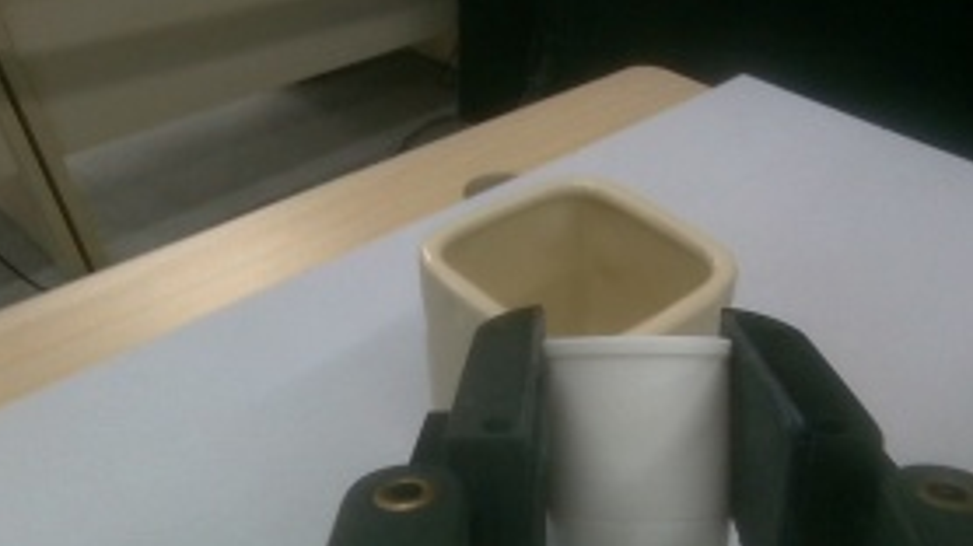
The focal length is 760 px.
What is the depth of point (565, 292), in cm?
29.7
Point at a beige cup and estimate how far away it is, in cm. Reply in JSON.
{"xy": [572, 246], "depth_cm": 28.6}
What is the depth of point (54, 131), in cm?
127.8
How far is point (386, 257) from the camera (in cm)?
41.1
